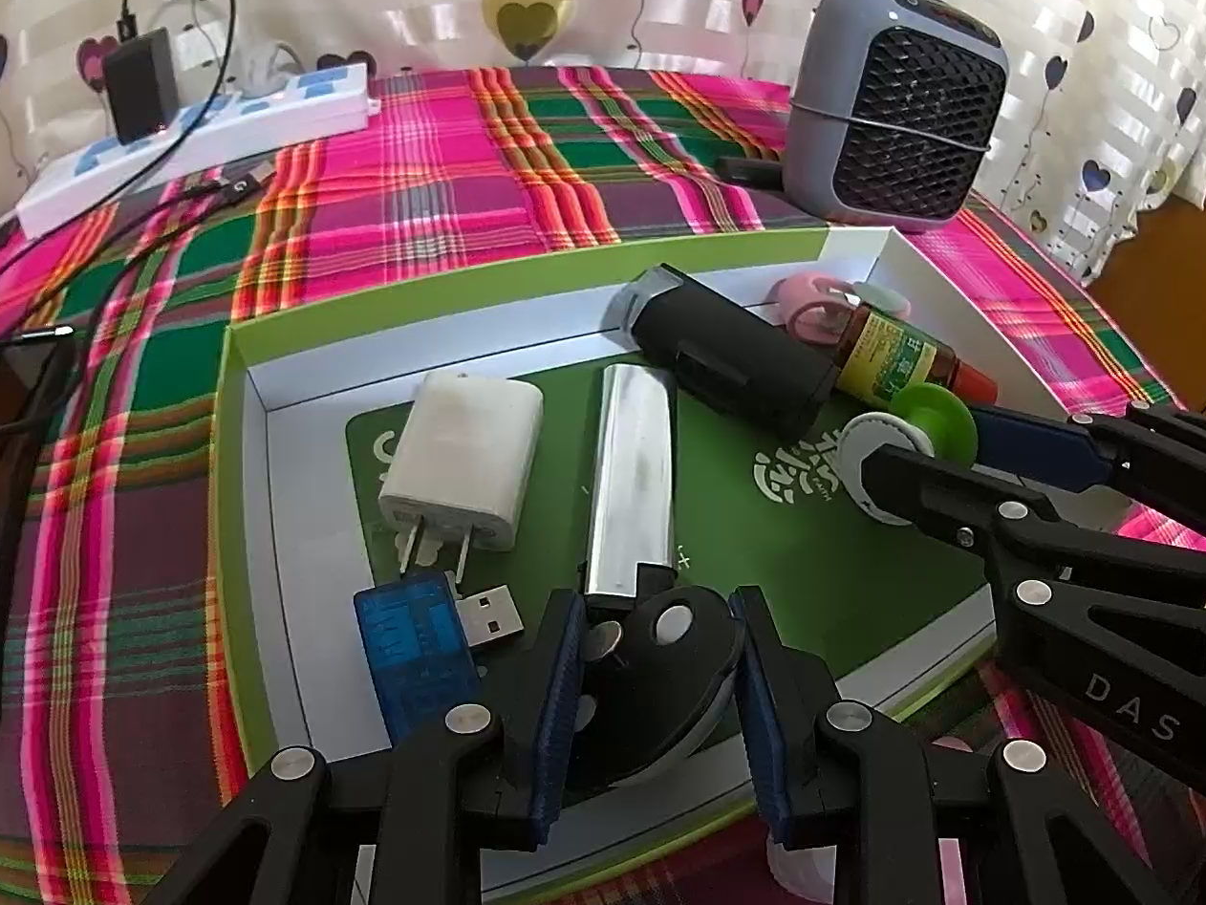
Operator: how far is the green-rimmed white box at (270, 417) from the black rounded gadget at (653, 684) in real life
(Unit: inches)
Robot: 5.2
Operator: how wide would u say the black case is
(Unit: inches)
Robot: 1.2
Operator: How far from the camera would you say the white power strip is? (Unit: inches)
Robot: 8.9
Operator: Please tell me how long the black case is. (Unit: inches)
Robot: 2.6
Operator: what is distance between the blue USB stick at (414, 646) and the white charger at (462, 464)
(Unit: inches)
Robot: 1.7
Operator: Of the two, the green-rimmed white box and the black rounded gadget, which is closest to the camera?
Robot: black rounded gadget
Operator: In this picture, how far from the camera is the blue USB stick? (Unit: inches)
Robot: 4.2
